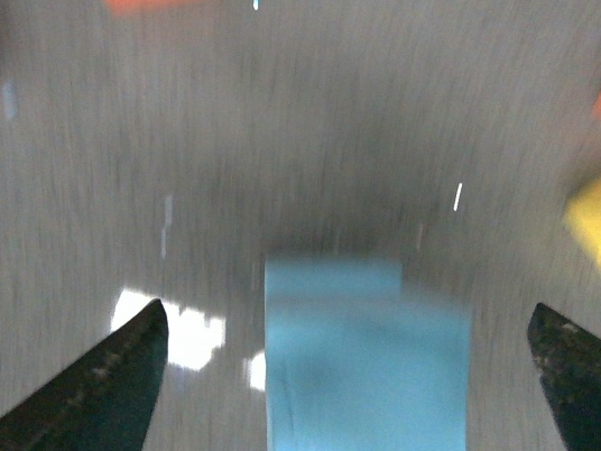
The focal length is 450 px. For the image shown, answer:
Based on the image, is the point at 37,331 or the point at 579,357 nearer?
the point at 579,357

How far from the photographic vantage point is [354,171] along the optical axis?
0.855ft

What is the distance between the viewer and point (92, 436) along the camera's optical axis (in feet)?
0.234

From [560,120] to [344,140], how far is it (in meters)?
0.137

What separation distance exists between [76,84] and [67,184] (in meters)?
0.056

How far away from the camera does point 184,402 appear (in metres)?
0.234

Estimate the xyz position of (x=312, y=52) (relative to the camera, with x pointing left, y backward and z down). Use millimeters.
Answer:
(-7, -268, -103)

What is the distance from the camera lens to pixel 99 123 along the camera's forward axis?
249 mm

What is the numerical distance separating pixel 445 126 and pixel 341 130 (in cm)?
6.4

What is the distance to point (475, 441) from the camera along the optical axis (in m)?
0.241

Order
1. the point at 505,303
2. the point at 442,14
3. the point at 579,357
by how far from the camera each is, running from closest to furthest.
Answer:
the point at 579,357
the point at 505,303
the point at 442,14

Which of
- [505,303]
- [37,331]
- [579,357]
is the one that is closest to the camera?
[579,357]

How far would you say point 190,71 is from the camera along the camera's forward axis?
0.258 meters

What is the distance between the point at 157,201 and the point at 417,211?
0.484 feet

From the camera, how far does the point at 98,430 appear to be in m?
0.073

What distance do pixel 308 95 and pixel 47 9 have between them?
15.1 cm

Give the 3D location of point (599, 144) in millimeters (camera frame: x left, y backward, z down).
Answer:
(-185, -275, -50)

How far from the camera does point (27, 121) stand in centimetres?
24.3

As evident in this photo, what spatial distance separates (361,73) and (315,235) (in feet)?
0.333

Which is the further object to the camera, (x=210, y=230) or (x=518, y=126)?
(x=518, y=126)

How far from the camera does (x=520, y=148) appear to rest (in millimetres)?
271

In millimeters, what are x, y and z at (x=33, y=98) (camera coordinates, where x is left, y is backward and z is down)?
(145, -244, -69)

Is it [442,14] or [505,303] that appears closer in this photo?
[505,303]
